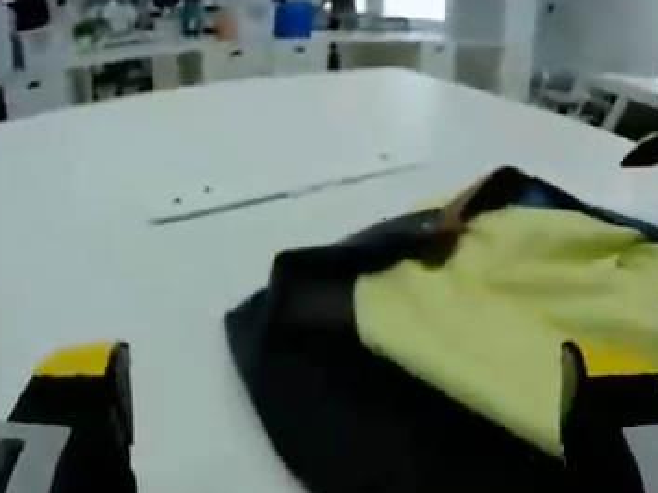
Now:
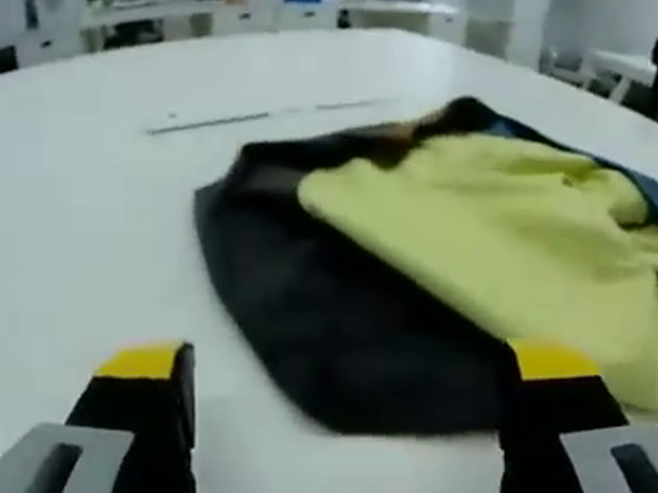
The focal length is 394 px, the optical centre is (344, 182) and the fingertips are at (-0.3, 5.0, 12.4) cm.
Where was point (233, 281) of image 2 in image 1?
[289, 432]
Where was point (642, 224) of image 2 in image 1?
out of view
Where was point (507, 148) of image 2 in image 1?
[553, 225]
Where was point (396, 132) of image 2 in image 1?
[444, 222]
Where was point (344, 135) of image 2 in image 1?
[389, 234]
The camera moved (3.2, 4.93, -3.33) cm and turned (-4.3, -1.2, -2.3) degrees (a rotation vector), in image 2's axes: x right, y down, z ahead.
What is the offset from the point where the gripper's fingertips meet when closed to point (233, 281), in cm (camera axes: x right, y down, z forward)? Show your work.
In image 1: (289, 432)
Lens distortion: too large to triangulate
Depth by eye ~ 17.8 cm
Right of the camera ~ -5.2 cm
Down from the camera ~ 4.7 cm
From the fingertips = (right, down, depth) - fingertips = (-5.2, 4.7, 17.8) - (-0.3, 5.0, 12.4) = (-4.9, -0.3, 5.4) cm
Between the fingers? no
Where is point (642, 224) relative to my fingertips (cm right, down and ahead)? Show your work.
In image 1: out of view, so can't triangulate
Depth by eye ~ 22.3 cm
Right of the camera ~ 21.5 cm
Down from the camera ~ 3.0 cm
From the fingertips = (right, down, depth) - fingertips = (21.5, 3.0, 22.3) - (-0.3, 5.0, 12.4) = (21.8, -2.0, 9.9) cm
Between the fingers? no
